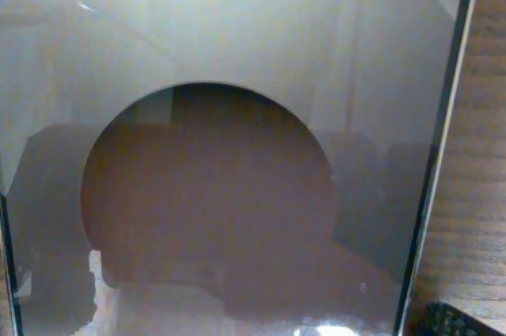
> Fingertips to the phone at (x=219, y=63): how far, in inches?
approx. 2.2 inches
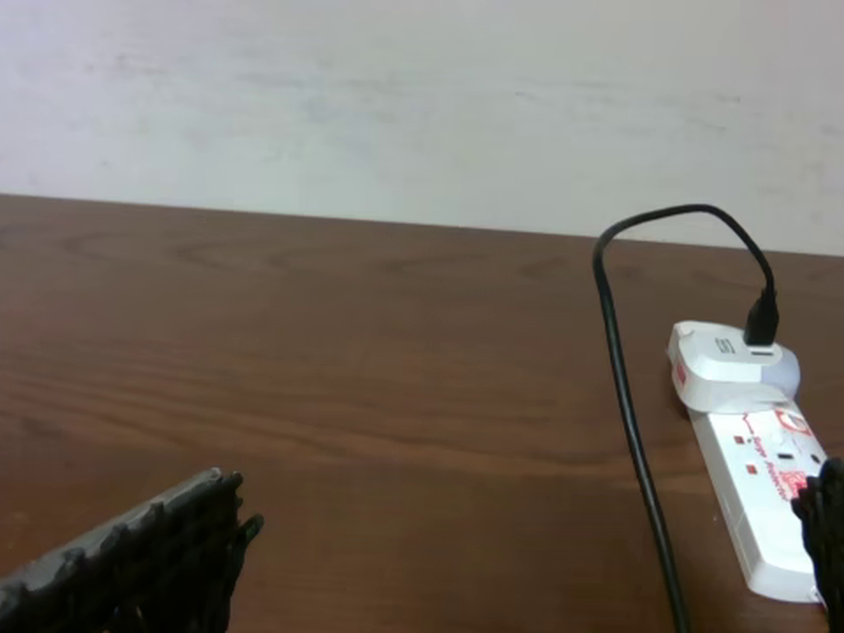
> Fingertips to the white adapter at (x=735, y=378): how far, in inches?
approx. 10.6 inches
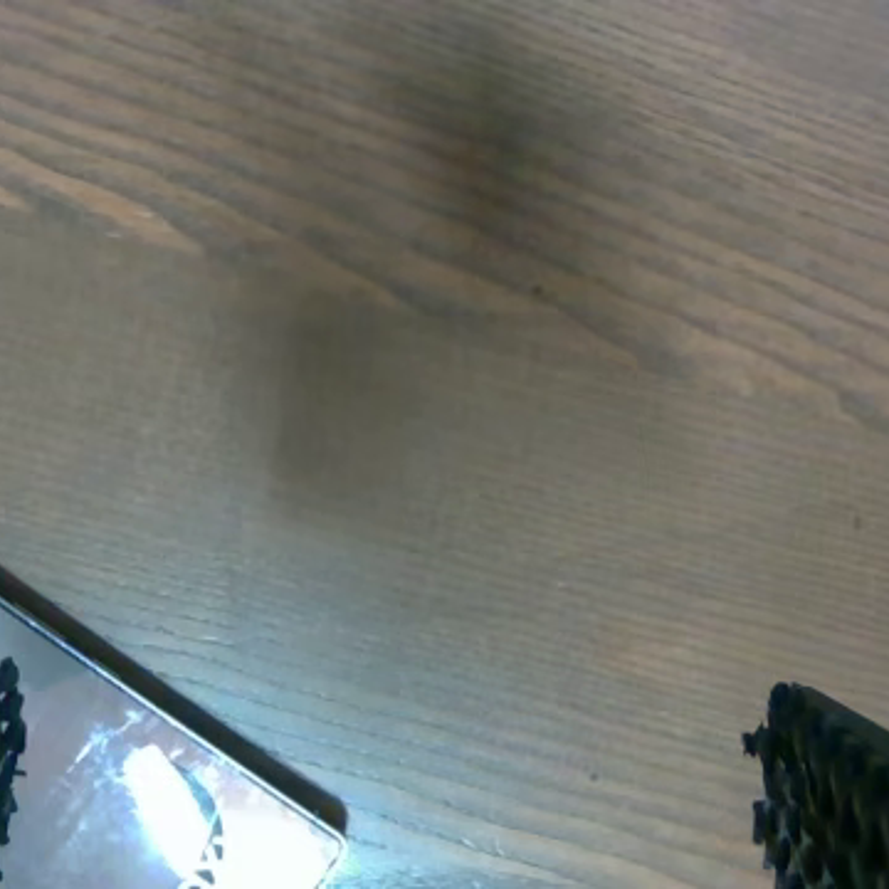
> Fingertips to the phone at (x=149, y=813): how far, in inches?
approx. 7.5 inches
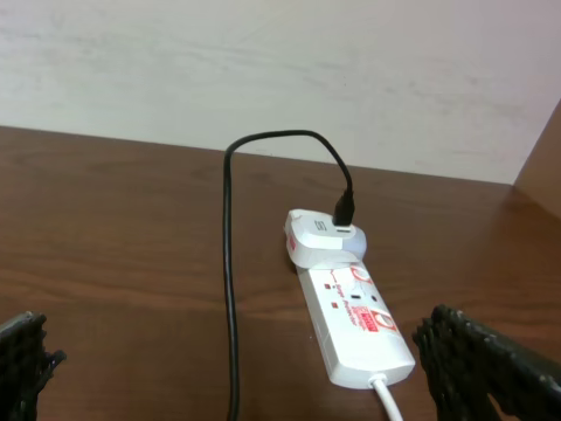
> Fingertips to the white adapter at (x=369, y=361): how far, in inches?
approx. 8.6 inches
